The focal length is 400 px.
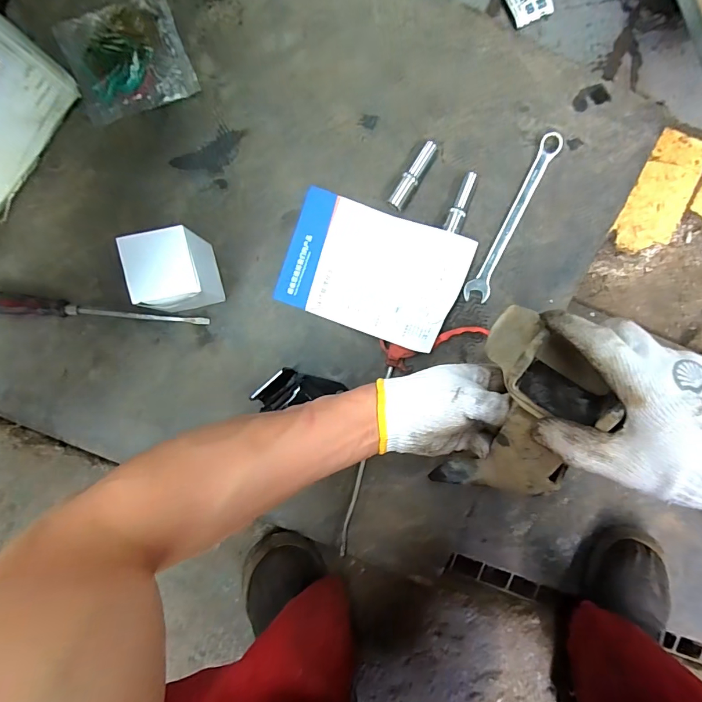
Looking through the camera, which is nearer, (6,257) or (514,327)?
(514,327)

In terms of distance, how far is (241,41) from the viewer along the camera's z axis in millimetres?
474

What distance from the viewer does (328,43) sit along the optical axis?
46.5 cm

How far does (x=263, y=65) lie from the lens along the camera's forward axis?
47.4 cm

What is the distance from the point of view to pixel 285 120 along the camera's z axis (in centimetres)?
47.8

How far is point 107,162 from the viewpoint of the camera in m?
0.492

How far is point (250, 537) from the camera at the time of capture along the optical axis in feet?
1.679

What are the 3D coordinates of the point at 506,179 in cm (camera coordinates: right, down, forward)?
(18.2, -19.7, 46.3)

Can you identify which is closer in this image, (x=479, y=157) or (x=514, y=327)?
(x=514, y=327)

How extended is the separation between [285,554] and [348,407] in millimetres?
243

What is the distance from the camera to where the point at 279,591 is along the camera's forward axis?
467 mm

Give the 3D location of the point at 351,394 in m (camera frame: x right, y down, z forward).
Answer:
(0.002, 0.040, 0.350)

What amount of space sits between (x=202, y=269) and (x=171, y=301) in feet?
0.153

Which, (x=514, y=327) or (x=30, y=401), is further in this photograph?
(x=30, y=401)

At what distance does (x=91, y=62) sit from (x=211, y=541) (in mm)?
514

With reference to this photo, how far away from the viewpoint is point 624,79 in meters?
0.464

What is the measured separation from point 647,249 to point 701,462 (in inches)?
14.34

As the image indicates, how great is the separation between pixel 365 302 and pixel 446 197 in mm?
151

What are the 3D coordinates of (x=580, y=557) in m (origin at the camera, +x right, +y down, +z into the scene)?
(0.306, 0.276, 0.490)

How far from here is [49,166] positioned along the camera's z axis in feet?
1.609

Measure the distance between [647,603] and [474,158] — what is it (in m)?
0.573
